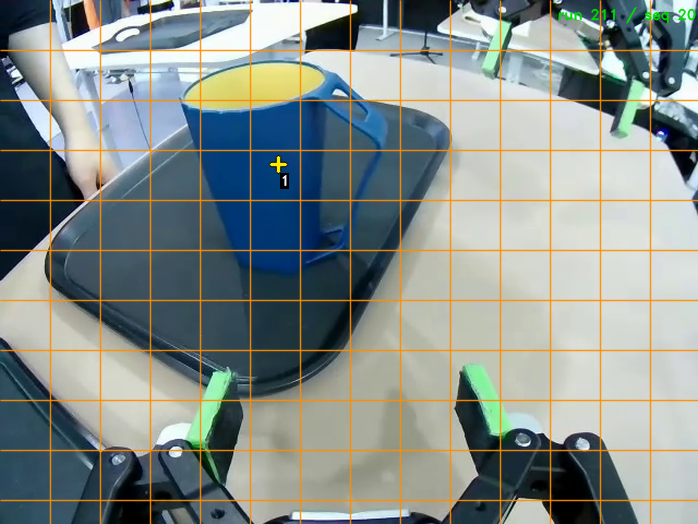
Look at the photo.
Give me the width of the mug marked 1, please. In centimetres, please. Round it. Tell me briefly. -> About 10cm, judging by the image.
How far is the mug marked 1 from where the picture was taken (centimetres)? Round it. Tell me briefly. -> Around 19cm.
